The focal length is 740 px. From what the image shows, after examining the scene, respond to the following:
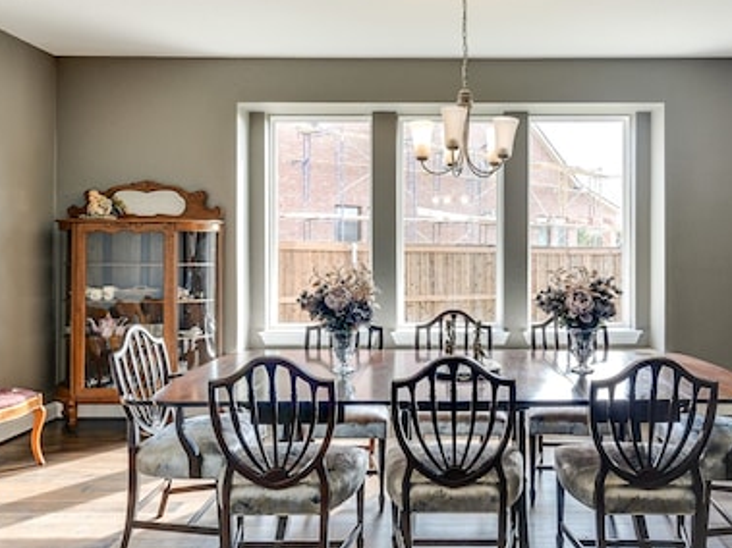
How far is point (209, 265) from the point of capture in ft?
18.0

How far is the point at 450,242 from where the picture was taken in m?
5.79

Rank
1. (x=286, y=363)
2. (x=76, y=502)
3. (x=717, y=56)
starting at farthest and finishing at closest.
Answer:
(x=717, y=56) > (x=76, y=502) > (x=286, y=363)

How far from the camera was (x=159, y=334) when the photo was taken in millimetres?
5312

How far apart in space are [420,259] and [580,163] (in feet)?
4.87

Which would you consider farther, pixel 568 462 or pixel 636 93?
pixel 636 93

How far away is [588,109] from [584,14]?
4.32 feet

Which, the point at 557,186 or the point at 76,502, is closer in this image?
the point at 76,502

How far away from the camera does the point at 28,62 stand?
17.7ft

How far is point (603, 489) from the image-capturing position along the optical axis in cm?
252

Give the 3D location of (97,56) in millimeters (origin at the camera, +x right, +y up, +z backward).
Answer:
(-1958, 1606, -5708)

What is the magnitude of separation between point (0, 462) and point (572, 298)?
3500 millimetres

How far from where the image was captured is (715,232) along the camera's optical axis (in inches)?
208

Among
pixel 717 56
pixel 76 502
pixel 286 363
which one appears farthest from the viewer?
pixel 717 56

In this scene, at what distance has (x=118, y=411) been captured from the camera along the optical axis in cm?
570

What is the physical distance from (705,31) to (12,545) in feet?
15.6

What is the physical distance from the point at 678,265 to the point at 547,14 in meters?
2.18

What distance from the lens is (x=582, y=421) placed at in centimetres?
350

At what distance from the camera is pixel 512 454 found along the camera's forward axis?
113 inches

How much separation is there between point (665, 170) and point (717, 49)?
92cm

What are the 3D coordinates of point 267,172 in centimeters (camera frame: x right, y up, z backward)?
(-75, 79, -590)

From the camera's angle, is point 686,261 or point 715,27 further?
point 686,261

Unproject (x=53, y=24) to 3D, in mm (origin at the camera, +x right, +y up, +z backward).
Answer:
(-1935, 1566, -4865)
